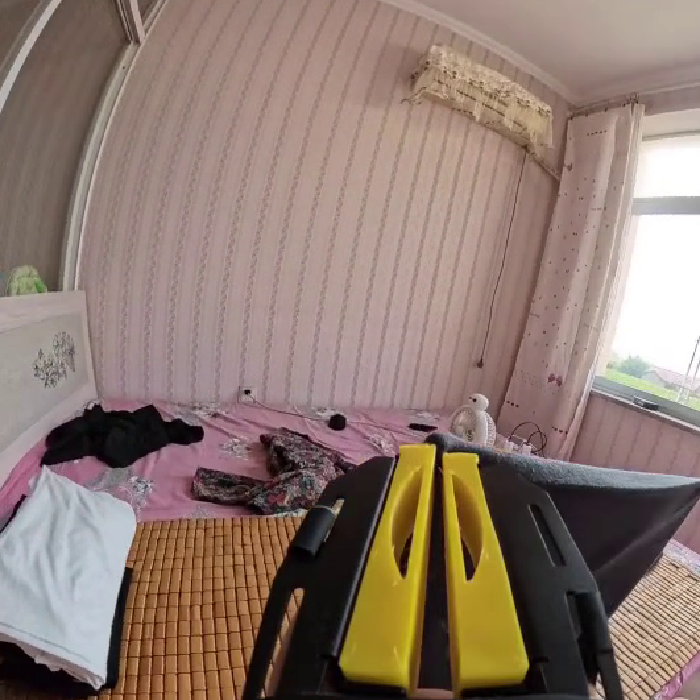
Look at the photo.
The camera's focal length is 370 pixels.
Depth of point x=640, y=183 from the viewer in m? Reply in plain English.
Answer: It's about 2.14 m away.
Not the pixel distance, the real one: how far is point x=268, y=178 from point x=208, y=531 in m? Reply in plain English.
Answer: Just about 1.85 m.
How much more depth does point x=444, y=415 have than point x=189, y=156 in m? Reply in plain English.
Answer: by 0.52 m
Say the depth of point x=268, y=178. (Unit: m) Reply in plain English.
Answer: Maybe 2.07 m.
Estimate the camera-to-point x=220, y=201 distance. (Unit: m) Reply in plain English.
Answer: I'd estimate 2.03 m.
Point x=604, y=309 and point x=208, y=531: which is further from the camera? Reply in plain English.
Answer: Point x=604, y=309, I'd say.
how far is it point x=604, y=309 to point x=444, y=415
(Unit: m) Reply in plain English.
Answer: My estimate is 1.31 m.
